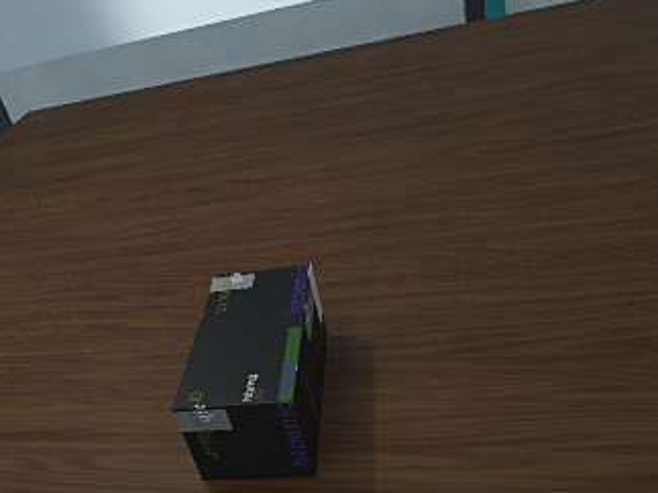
The box seen at <255, 377> has a depth from the camera of 16in.
Point <652, 53> has a depth from the camera of 35in.
Point <349, 206> has a depth from the camera of 29in.
Point <68, 190> has a depth from the camera of 36in.
Point <51, 343> has a depth from the camera of 24in.
Point <135, 390> has a depth from the camera of 21in.
